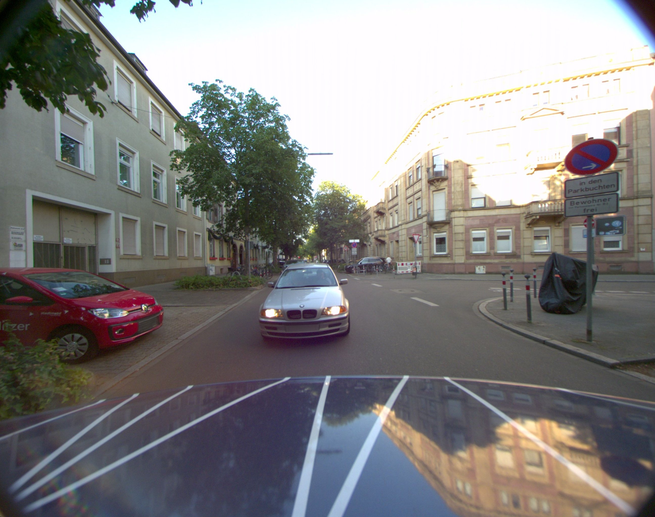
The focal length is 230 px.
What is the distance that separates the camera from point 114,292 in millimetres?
4792

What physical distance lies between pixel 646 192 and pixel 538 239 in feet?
19.3

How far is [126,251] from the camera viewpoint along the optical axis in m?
12.0

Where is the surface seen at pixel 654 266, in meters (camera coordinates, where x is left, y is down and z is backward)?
(-21.21, 0.33, -14.99)

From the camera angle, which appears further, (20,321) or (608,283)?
(608,283)

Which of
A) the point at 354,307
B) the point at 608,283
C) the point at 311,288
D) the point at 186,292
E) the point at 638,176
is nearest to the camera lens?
the point at 311,288

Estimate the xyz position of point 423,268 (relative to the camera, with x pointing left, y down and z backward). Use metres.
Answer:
(-8.49, 0.66, -20.67)

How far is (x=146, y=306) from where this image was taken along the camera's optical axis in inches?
184

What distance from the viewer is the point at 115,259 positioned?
36.5 feet

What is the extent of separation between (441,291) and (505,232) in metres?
11.2

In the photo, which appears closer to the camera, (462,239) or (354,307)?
(354,307)

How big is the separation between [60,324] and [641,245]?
1075 inches

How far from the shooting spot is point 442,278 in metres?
17.2

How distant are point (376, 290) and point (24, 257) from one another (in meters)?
13.0

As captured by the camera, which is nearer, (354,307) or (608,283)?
(354,307)

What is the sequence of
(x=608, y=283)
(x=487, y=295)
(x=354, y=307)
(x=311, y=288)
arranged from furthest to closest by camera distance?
(x=608, y=283) > (x=487, y=295) > (x=354, y=307) > (x=311, y=288)

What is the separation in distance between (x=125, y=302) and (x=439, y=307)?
8.19 m

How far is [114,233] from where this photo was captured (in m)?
11.1

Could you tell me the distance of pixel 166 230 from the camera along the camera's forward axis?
15197mm

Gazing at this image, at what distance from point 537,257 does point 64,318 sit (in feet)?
76.5

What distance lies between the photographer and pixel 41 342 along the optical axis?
3369 mm

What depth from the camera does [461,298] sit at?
29.7 feet

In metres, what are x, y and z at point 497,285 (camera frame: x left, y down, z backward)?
(-9.27, 1.34, -12.64)
